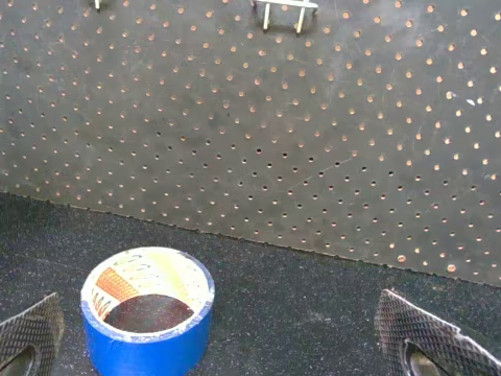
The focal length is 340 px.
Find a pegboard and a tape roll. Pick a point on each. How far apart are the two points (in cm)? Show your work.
Pegboard: at (349, 139), depth ≈ 31.8 cm
Tape roll: at (149, 288), depth ≈ 28.4 cm
Offset in the image plane ≈ 22.1 cm
Depth offset = 31.8 − 28.4 = 3.4 cm
Straight-line distance = √(offset in the image plane² + depth offset²) = √(22.1² + 3.4²) = 22.4 cm
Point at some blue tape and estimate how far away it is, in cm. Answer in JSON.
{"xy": [165, 354], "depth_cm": 20.9}
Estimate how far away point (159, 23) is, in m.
0.306
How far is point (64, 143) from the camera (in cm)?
37.1
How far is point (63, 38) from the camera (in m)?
0.326
